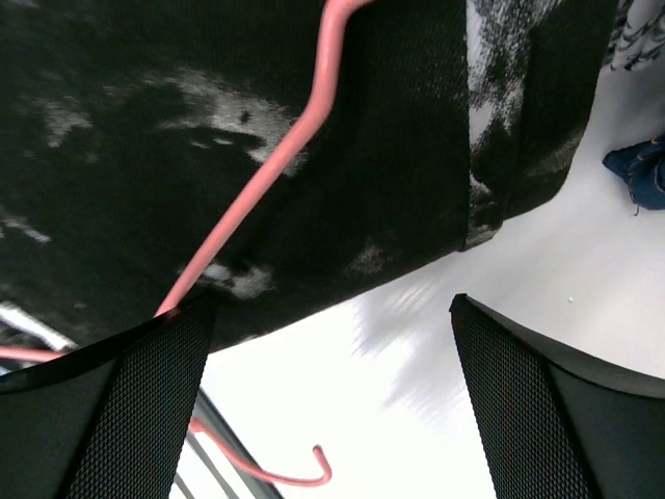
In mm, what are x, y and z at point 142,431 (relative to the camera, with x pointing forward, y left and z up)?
(95, 46, -42)

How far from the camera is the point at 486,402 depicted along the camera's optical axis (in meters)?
0.12

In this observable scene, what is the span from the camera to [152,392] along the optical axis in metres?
0.10

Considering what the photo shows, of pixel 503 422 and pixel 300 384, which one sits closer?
pixel 503 422

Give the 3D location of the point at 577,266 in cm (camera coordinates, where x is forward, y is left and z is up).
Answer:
(26.1, -15.6, -0.9)

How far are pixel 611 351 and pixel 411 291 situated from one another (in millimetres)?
129

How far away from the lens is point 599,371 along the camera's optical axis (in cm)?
7.9

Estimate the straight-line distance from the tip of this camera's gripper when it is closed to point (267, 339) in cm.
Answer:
17.2

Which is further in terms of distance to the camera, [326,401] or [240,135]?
[326,401]

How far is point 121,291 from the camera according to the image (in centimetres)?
14.6

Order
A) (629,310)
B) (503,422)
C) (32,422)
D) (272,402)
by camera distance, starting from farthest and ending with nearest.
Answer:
(272,402) > (629,310) > (503,422) > (32,422)

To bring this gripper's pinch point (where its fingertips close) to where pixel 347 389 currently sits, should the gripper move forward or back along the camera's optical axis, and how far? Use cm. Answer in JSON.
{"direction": "forward", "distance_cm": 13.9}

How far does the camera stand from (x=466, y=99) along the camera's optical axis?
0.10 m

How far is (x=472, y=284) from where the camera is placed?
0.28 metres

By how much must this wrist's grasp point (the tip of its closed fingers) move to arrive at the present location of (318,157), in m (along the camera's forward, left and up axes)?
(-0.037, 0.004, 0.043)

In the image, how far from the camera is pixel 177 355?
0.374 feet

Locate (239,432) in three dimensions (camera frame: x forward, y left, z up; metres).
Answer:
(0.304, 0.074, -0.136)

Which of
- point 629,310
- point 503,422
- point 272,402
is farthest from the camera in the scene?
point 272,402

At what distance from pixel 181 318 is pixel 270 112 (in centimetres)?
6.4

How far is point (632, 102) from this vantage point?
0.26 metres

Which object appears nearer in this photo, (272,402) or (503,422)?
(503,422)

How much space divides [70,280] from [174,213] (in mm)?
52

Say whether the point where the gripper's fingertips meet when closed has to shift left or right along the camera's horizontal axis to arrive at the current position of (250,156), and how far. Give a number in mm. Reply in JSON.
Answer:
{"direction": "left", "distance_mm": 23}

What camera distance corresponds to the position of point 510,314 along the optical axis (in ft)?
0.88

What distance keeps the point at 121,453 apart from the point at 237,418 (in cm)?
23.7

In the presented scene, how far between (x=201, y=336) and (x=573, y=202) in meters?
0.25

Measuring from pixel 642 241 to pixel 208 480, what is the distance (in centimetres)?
34.7
